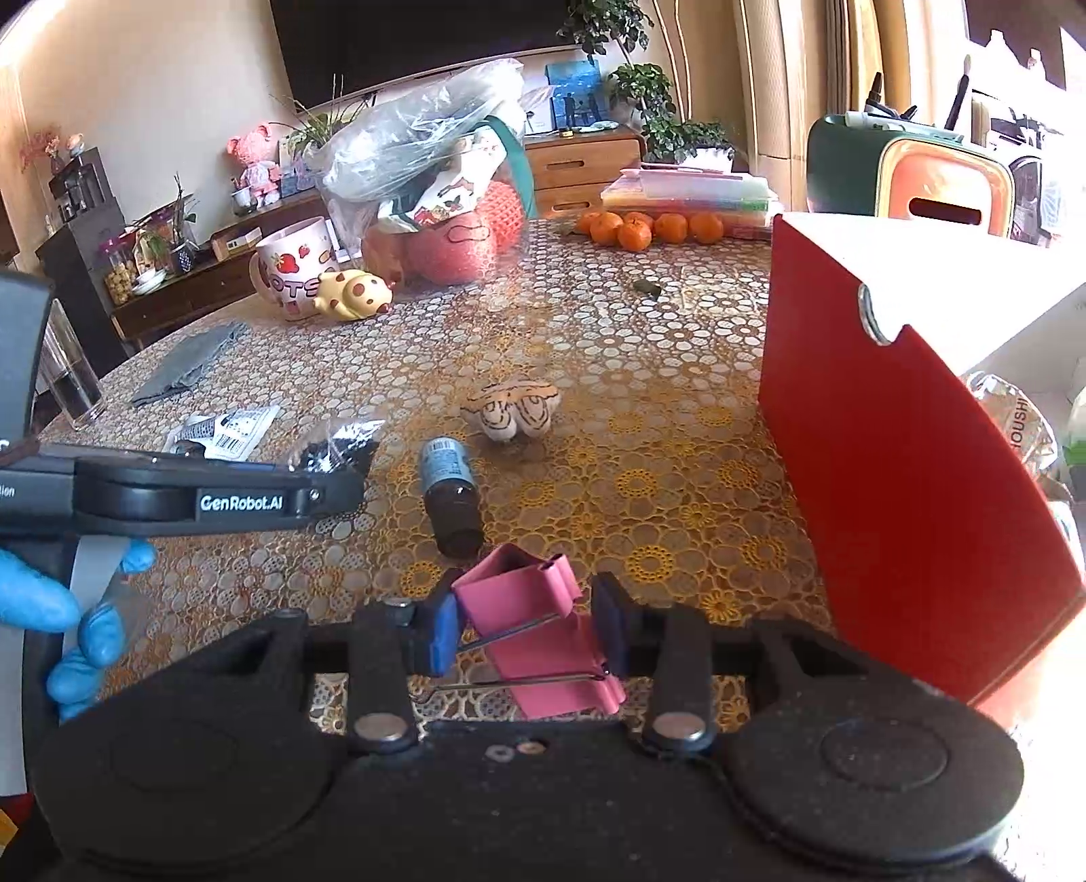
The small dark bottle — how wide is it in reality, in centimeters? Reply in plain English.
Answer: Close to 2.5 centimetres.
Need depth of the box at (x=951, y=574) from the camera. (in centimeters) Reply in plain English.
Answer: About 9.0 centimetres from the camera.
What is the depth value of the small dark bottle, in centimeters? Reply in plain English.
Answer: It's 22.2 centimetres away.
